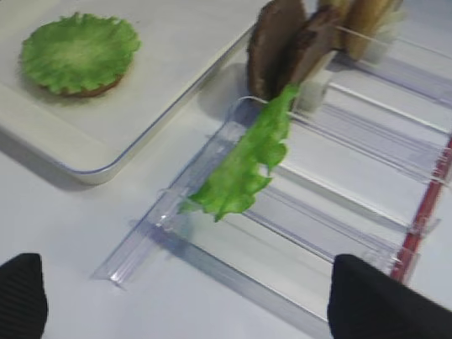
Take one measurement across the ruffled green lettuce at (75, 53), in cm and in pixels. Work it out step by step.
True size ≈ 11.6 cm
Edges: (22, 69), (138, 35)
Size in pixels = √((138 − 22)² + (69 − 35)²) = 121 px
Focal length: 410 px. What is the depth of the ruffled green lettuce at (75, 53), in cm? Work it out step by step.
Distance from the camera = focal length × true size ÷ size in pixels = 410 × 11.6 ÷ 121 = 39.3 cm
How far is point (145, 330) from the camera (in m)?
0.275
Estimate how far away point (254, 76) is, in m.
0.333
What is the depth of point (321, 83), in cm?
34.9
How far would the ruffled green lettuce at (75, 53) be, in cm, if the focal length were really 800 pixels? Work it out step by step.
Distance from the camera = focal length × true size ÷ size in pixels = 800 × 11.6 ÷ 121 = 76.7 cm
